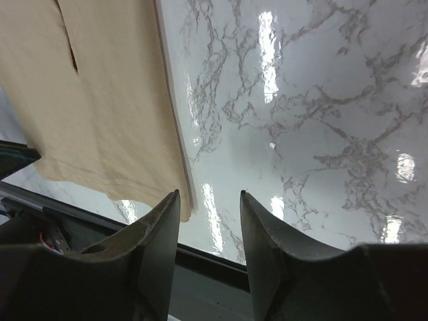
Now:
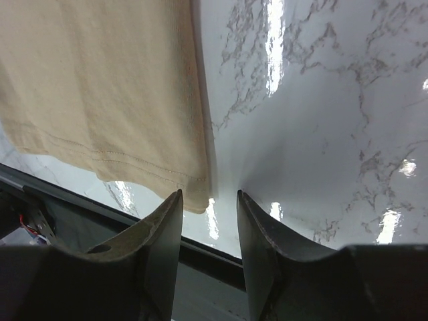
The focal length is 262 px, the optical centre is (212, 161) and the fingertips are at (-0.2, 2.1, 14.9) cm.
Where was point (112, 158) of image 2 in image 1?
[119, 183]
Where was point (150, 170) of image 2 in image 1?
[147, 191]
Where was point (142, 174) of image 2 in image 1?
[142, 194]
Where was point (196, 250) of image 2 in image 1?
[191, 255]
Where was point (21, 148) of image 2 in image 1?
[44, 176]
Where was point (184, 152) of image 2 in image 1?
[170, 178]
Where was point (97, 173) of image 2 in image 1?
[108, 194]
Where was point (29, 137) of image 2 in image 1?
[50, 168]
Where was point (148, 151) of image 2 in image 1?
[145, 177]
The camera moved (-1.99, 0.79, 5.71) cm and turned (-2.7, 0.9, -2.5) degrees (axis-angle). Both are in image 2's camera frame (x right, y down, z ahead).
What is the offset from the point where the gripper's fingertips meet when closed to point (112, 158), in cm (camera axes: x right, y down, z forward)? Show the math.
Same point in image 1: (119, 183)
Lens distortion: small, but the parallax is too slight for a reliable depth
Estimated depth ≈ 19.2 cm
Right of the camera = (x - centre x) · depth / focal length = (112 - 212) · 19.2 / 262 = -7.3 cm
Down from the camera = (y - centre y) · depth / focal length = (158 - 161) · 19.2 / 262 = -0.2 cm
Offset = (right, down, depth) - fingertips = (-7.3, -0.2, 19.2) - (-0.2, 2.1, 14.9) = (-7.1, -2.3, 4.3) cm
Between the fingers? no
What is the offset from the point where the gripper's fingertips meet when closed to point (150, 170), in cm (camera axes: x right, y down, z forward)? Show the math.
Same point in image 1: (147, 191)
Lens distortion: small
Corrected for the turn = (147, 191) rotated by (2.7, -0.9, 2.5) degrees = (142, 176)
Disparity in x = 142 - 150 = -8 px, too small to triangulate
Estimated depth ≈ 17.4 cm
Right of the camera = (x - centre x) · depth / focal length = (150 - 212) · 17.4 / 262 = -4.1 cm
Down from the camera = (y - centre y) · depth / focal length = (170 - 161) · 17.4 / 262 = 0.6 cm
Offset = (right, down, depth) - fingertips = (-4.1, 0.6, 17.4) - (-0.2, 2.1, 14.9) = (-3.9, -1.5, 2.5) cm
Between the fingers? no
